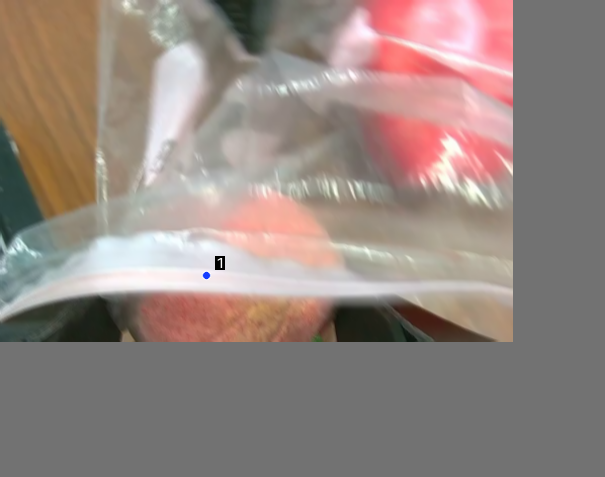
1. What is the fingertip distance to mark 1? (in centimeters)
About 4.1 centimetres
